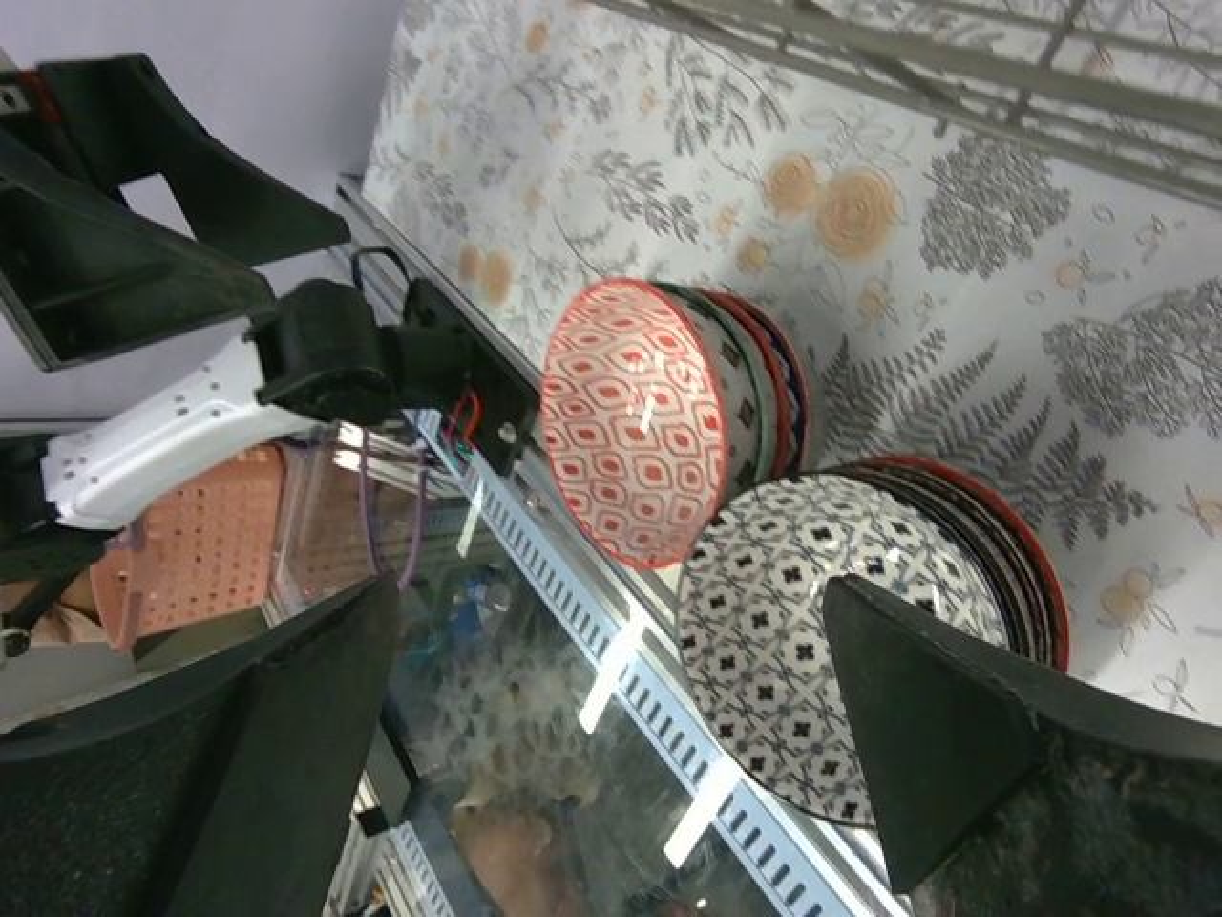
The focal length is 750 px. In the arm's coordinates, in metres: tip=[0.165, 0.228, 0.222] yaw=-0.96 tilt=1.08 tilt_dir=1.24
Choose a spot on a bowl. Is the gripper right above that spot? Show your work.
Bowl: at (646, 392)
Where the gripper would land: (900, 508)
Offset right in the image ~ -0.148 m
Offset up in the image ~ 0.039 m
Image right, in the arm's axes = (cos(yaw), sin(yaw)) = (cos(-0.96), sin(-0.96)) = (0.574, -0.819)
Image up, in the arm's axes = (-sin(yaw), cos(yaw)) = (0.819, 0.574)
Move = offset right * image right + offset up * image up = -0.148 * (0.574, -0.819) + 0.039 * (0.819, 0.574) = (-0.053, 0.144) m
New position = tip + move = (0.165, 0.228) + (-0.053, 0.144) = (0.112, 0.372) m
Distance to move = sqrt((-0.053)**2 + 0.144**2) = 0.153 m
Lined up (within 0.02 m)? 0.153 >= 0.02, so no
